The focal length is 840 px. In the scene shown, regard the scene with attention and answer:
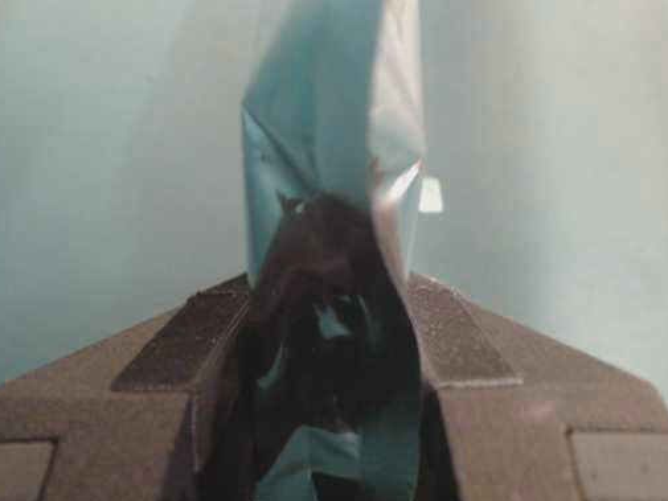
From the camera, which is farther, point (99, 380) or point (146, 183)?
point (146, 183)

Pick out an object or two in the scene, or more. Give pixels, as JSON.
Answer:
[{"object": "bag", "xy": [339, 172]}]

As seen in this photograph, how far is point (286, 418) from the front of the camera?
0.13 m

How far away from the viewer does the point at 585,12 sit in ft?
0.84

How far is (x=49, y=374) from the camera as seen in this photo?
10.3 centimetres

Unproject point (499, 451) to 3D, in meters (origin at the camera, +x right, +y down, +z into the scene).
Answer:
(0.017, 0.021, 0.088)

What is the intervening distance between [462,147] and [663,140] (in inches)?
2.23

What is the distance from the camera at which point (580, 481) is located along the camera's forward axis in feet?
0.27

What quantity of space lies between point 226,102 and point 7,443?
13.3 cm

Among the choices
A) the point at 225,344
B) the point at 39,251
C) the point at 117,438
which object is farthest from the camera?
the point at 39,251

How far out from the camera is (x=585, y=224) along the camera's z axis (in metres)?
0.20

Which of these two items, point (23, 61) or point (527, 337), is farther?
point (23, 61)

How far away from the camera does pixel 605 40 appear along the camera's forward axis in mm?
248

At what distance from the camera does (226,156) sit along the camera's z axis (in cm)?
19.9

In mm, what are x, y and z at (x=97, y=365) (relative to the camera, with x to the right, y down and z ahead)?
(-30, 14, 107)

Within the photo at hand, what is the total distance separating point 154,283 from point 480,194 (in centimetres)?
8.1

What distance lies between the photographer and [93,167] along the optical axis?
192 mm
